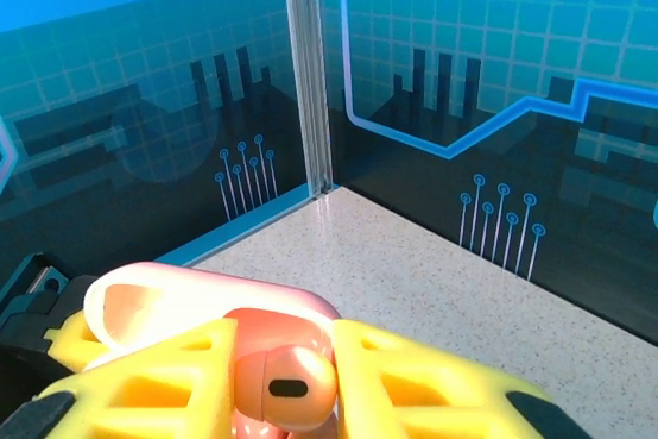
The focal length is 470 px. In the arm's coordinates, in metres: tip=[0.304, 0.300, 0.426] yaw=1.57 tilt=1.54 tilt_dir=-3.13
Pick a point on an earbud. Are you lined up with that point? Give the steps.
Earbud: at (284, 386)
Spot straight below the gripper: (286, 343)
Gap right in the image: about 0.000 m
Gap up in the image: about -0.010 m
Image right, in the arm's axes = (cos(yaw), sin(yaw)) = (cos(1.57), sin(1.57)) = (0.001, 1.000)
Image up, in the arm's axes = (-sin(yaw), cos(yaw)) = (-1.000, 0.001)
Move = gap right * image right + gap up * image up = 0.000 * (0.001, 1.000) + (-0.010) * (-1.000, 0.001) = (0.010, 0.000) m
Goal = tip + move = (0.304, 0.300) + (0.010, 0.000) = (0.314, 0.300) m
Length of the move = sqrt(0.010^2 + 0.000^2) = 0.010 m
Lined up (within 0.02 m)? 0.010 < 0.02, so yes
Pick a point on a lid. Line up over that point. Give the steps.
Lid: at (195, 296)
Spot straight below the gripper: (286, 343)
Gap right in the image: about -0.019 m
Gap up in the image: about 0.011 m
Image right, in the arm's axes = (cos(yaw), sin(yaw)) = (cos(1.57), sin(1.57)) = (0.001, 1.000)
Image up, in the arm's axes = (-sin(yaw), cos(yaw)) = (-1.000, 0.001)
Move = gap right * image right + gap up * image up = -0.019 * (0.001, 1.000) + 0.011 * (-1.000, 0.001) = (-0.011, -0.019) m
Goal = tip + move = (0.304, 0.300) + (-0.011, -0.019) = (0.293, 0.281) m
Length of the move = sqrt((-0.011)^2 + (-0.019)^2) = 0.022 m
Already lined up (within 0.02 m)? 0.022 >= 0.02, so no
